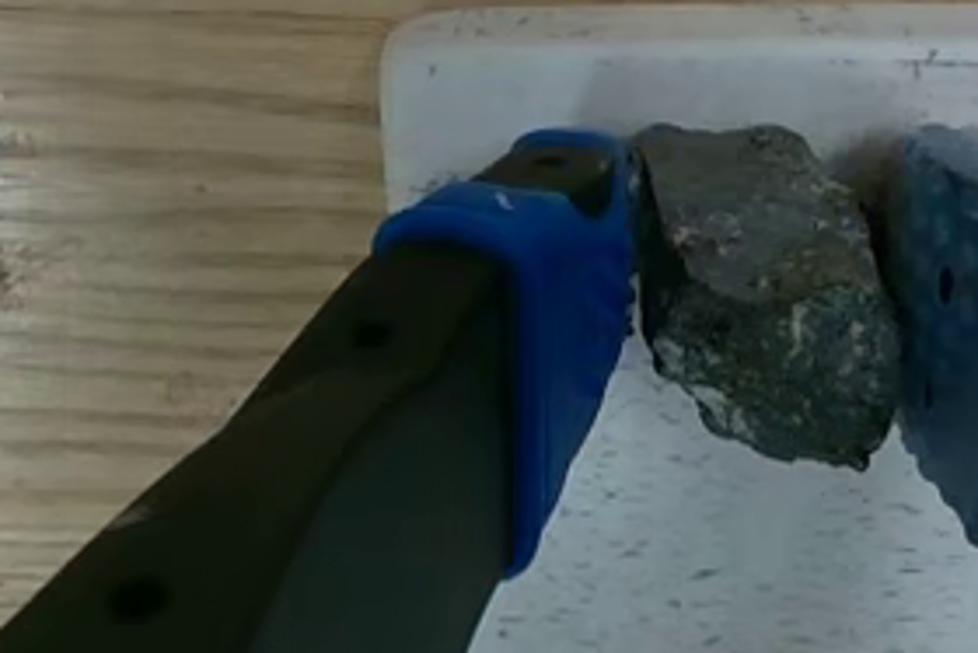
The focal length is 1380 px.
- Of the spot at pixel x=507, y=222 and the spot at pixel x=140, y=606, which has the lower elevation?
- The spot at pixel x=507, y=222.
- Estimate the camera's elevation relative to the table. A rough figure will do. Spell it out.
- Twelve centimetres.
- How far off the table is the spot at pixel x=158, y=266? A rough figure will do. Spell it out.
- Zero centimetres.
